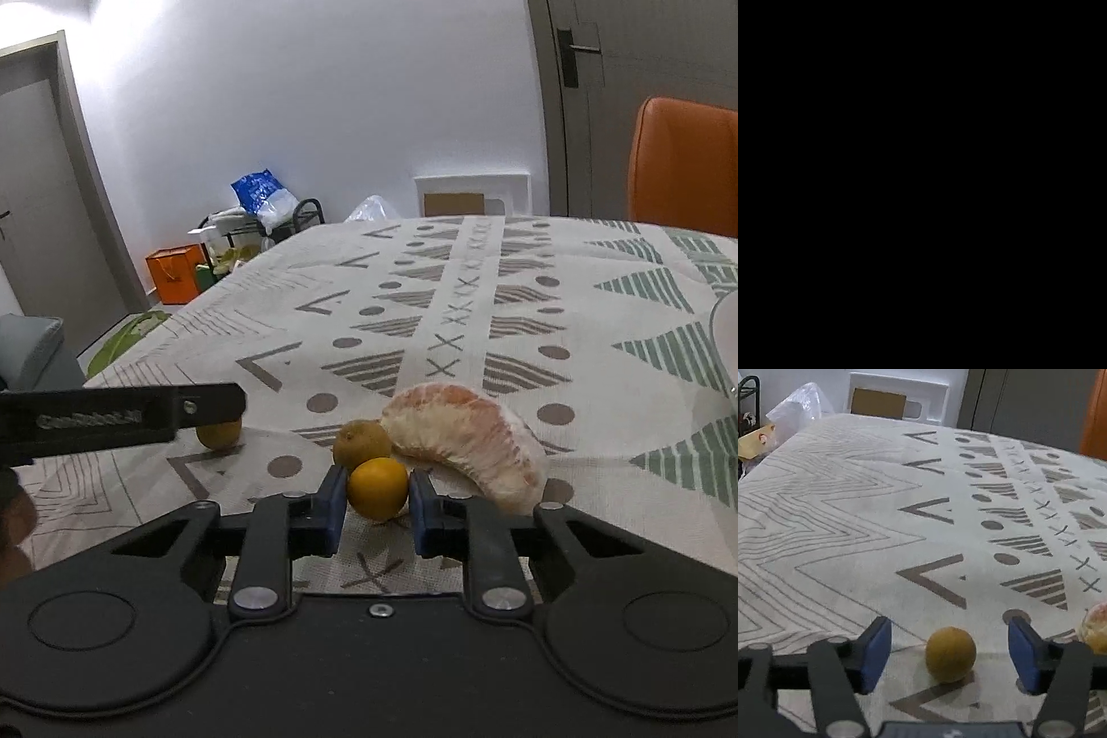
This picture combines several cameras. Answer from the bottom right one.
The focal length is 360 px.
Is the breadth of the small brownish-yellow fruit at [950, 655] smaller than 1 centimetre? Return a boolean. false
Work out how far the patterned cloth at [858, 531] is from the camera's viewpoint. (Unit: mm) ~250 millimetres
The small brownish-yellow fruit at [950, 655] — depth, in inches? ~6.3 inches
